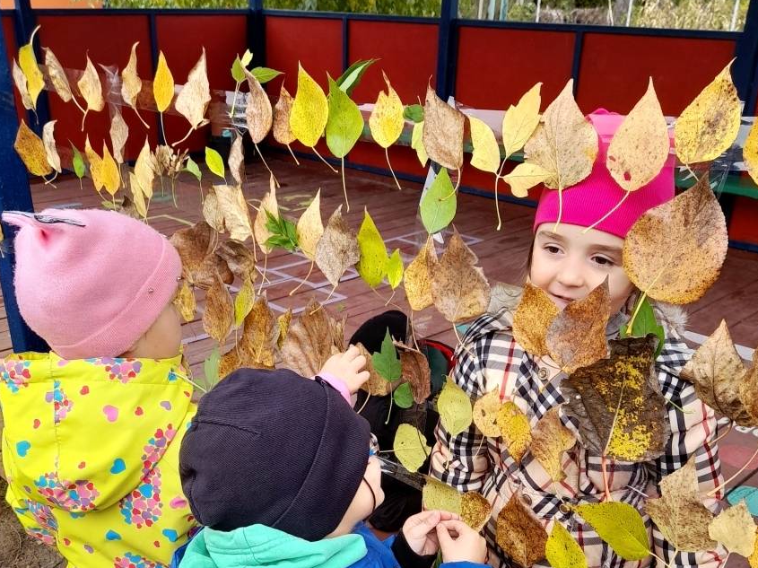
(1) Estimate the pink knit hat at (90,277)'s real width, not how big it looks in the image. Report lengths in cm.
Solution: 18.5
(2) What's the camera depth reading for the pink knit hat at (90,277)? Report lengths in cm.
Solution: 128.0
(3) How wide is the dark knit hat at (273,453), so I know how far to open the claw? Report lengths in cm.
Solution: 18.3
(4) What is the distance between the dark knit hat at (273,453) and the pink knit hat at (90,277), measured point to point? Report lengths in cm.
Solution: 40.8
